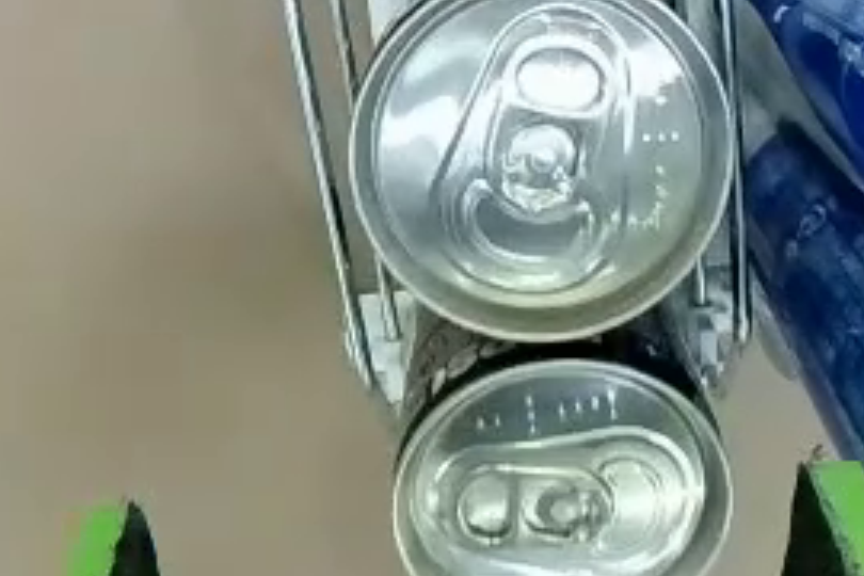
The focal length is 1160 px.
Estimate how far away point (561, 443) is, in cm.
16.9
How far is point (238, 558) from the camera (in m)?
0.328
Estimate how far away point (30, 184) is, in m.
0.297
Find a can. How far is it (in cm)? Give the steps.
Location: (539, 116)
Edge pixels: (381, 42), (701, 255)
Size in pixels = sqrt((701 - 381)^2 + (255 - 42)^2) = 384 px
Actual size ≈ 5.3 cm
Depth = focal length * actual size / size in pixels = 1160 * 5.3 / 384 = 16.0 cm
